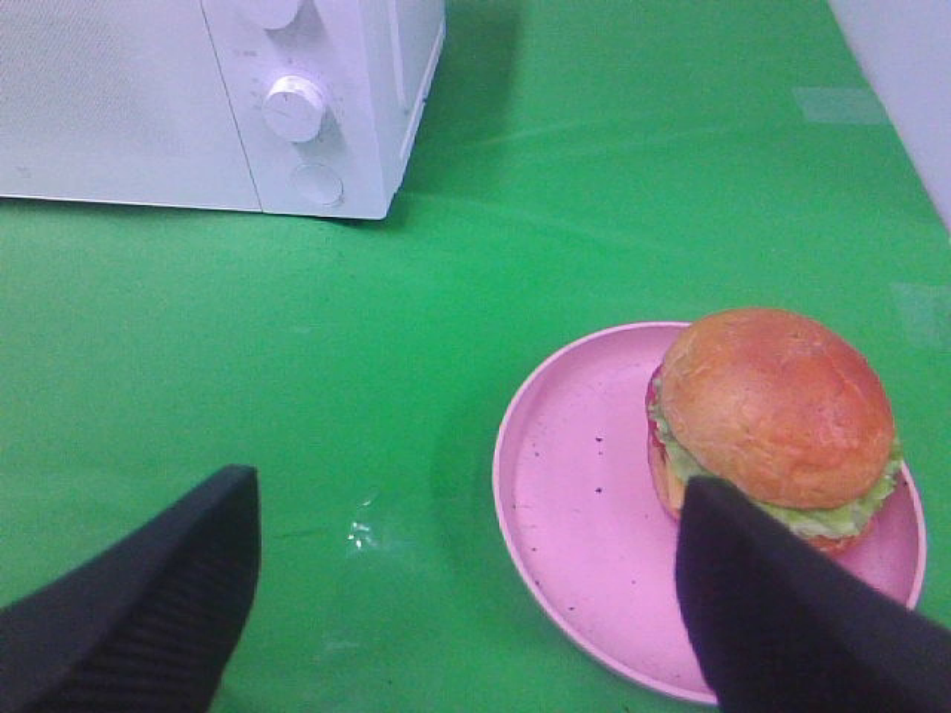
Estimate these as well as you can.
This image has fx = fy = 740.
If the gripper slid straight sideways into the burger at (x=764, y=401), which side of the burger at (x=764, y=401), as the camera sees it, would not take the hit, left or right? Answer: right
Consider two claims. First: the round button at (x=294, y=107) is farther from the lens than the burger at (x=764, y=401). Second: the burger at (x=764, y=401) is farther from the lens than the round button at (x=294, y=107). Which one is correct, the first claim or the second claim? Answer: the first claim
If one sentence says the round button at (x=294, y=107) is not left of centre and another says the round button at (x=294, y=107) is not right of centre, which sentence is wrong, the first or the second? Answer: the first
